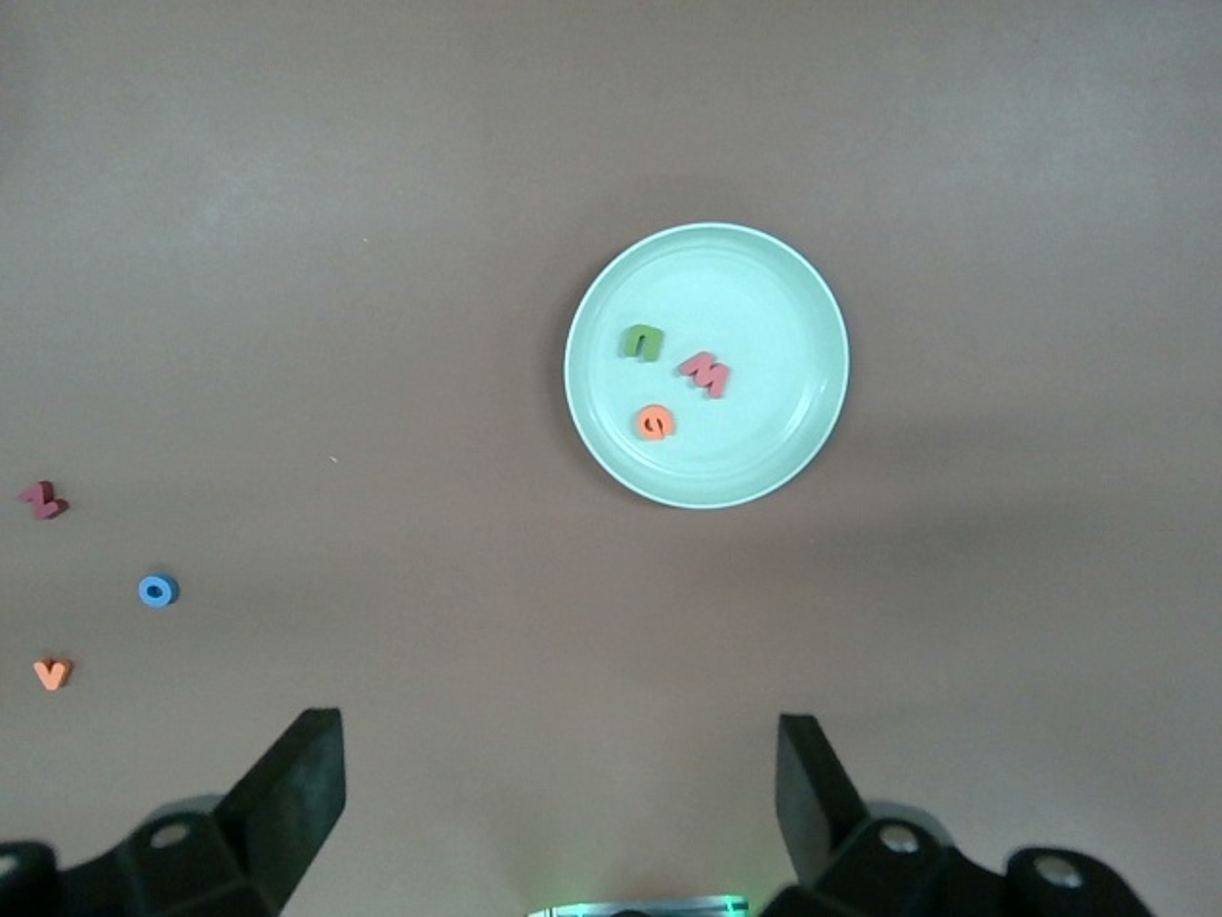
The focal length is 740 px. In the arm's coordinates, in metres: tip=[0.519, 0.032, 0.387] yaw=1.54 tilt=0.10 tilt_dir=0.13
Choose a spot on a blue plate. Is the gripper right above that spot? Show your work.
Blue plate: at (728, 291)
Spot straight below the gripper: (586, 436)
Gap right in the image ≈ 0.101 m
Gap up in the image ≈ 0.099 m
Image right, in the arm's axes = (cos(yaw), sin(yaw)) = (cos(1.54), sin(1.54)) = (0.031, 1.000)
Image up, in the arm's axes = (-sin(yaw), cos(yaw)) = (-1.000, 0.031)
Move = gap right × image right + gap up × image up = 0.101 × (0.031, 1.000) + 0.099 × (-1.000, 0.031) = (-0.096, 0.104) m
New position = tip + move = (0.519, 0.032) + (-0.096, 0.104) = (0.423, 0.136) m
Distance to move = √((-0.096)² + 0.104²) = 0.142 m
Lined up (within 0.02 m)? 0.142 ≥ 0.02, so no
